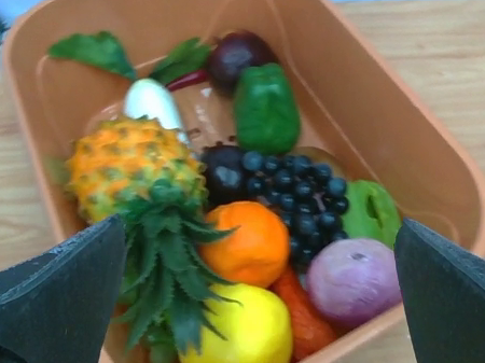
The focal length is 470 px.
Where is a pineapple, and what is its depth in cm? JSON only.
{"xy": [134, 175], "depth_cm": 31.9}
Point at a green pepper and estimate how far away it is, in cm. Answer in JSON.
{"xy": [267, 120], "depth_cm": 44.9}
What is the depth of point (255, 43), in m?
0.492
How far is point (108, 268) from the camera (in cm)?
13.1
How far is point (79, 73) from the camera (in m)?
0.466
